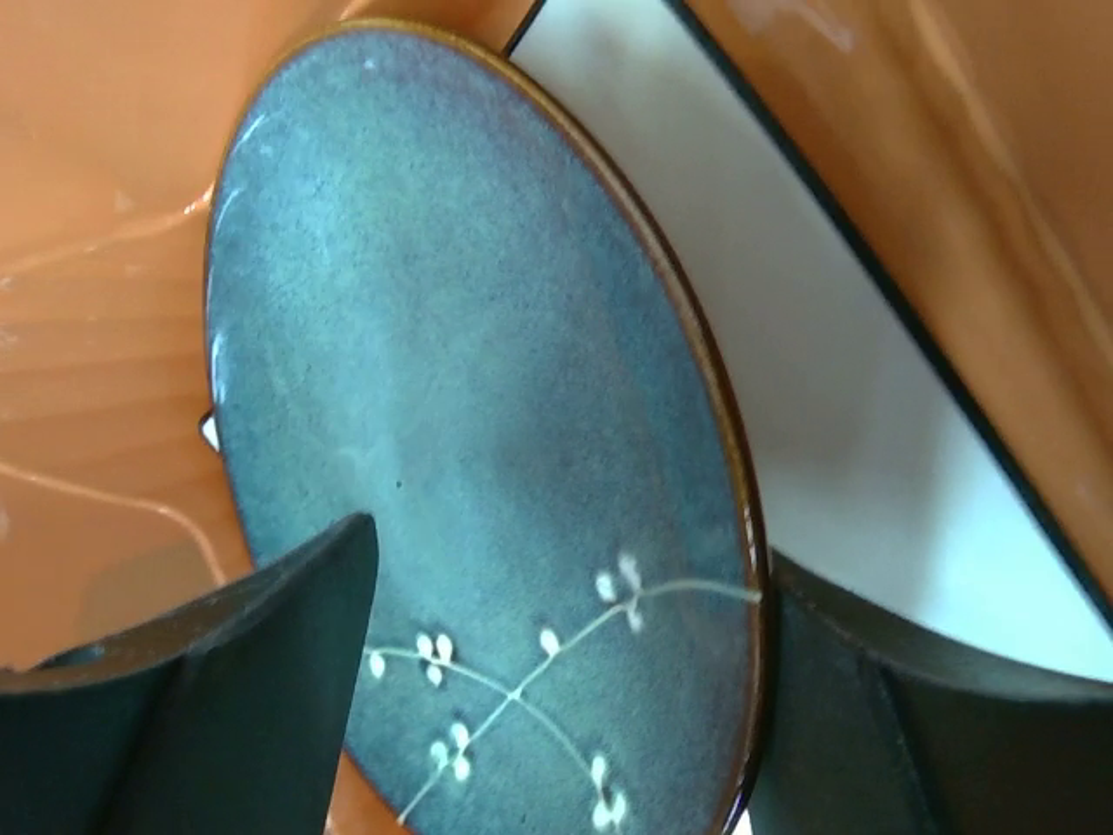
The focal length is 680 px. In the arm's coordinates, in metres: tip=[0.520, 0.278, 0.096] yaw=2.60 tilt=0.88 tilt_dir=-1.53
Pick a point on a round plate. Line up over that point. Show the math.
Round plate: at (461, 348)
Going straight down, the gripper lands at: (539, 515)
Gap right in the image ≈ -0.013 m
Gap up in the image ≈ 0.037 m
Image right, in the arm's axes = (cos(yaw), sin(yaw)) = (cos(2.60), sin(2.60)) = (-0.857, 0.516)
Image up, in the arm's axes = (-sin(yaw), cos(yaw)) = (-0.516, -0.857)
Move = gap right · image right + gap up · image up = -0.013 · (-0.857, 0.516) + 0.037 · (-0.516, -0.857) = (-0.008, -0.038) m
Goal = tip + move = (0.520, 0.278) + (-0.008, -0.038) = (0.512, 0.240) m
Length of the move = √((-0.008)² + (-0.038)²) = 0.039 m
Lined up before the move (within 0.02 m)? 0.039 ≥ 0.02, so no
